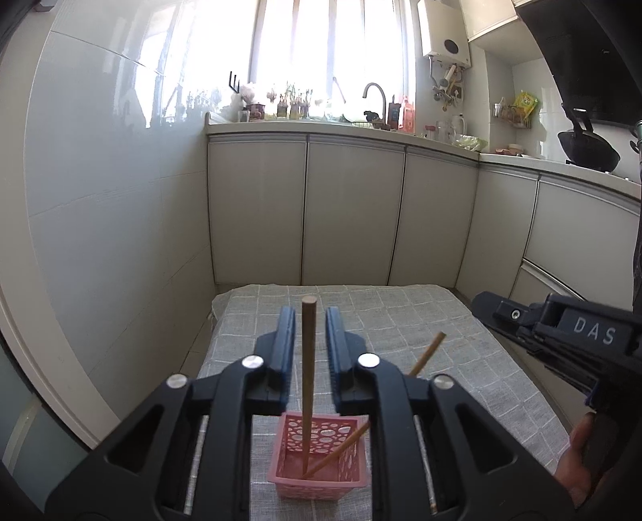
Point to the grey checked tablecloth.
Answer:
(421, 321)

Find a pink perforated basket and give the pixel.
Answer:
(324,473)

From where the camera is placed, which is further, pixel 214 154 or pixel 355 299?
pixel 214 154

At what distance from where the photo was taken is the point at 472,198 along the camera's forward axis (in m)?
0.960

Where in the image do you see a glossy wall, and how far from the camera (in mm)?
[112, 221], 359 mm

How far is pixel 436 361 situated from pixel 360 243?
25.45 inches

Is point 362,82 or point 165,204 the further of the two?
point 362,82

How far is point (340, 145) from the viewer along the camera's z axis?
83.7cm

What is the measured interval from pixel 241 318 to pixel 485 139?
1651mm

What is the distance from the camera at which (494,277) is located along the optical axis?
833 mm

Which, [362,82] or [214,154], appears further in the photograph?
[362,82]

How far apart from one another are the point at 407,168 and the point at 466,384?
0.821 meters

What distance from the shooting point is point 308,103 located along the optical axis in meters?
1.235

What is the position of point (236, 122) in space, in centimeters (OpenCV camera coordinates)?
(-37.9, -68.3, 111.5)

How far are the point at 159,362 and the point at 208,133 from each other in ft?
2.512

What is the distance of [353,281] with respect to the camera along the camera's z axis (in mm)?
1023

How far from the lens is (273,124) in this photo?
30.92 inches

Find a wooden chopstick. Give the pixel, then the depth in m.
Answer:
[308, 369], 0.106 m

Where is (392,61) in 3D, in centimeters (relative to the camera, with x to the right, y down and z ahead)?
(55.0, -127.8, 120.0)

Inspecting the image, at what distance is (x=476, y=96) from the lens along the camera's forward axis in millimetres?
1115

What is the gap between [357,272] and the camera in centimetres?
101.0
